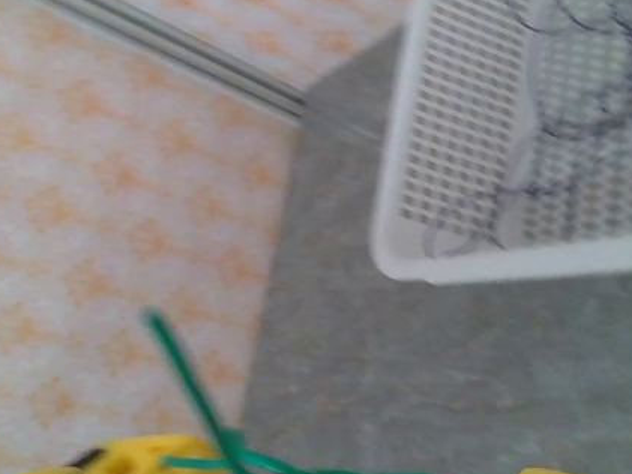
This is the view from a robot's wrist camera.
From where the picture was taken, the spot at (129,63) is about 762 mm away.
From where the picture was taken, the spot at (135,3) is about 739 mm away.
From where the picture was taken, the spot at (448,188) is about 438 mm away.
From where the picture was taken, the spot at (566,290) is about 397 mm away.
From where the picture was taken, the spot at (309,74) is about 817 mm away.
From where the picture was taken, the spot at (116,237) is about 718 mm away.
